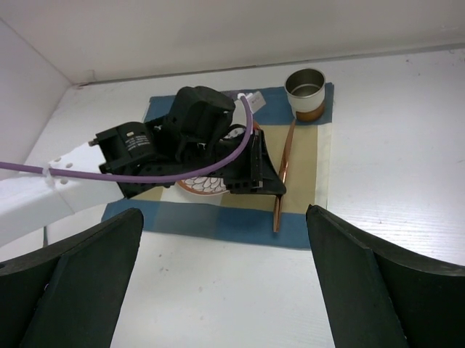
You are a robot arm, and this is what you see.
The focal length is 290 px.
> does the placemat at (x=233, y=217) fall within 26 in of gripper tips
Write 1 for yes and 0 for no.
1
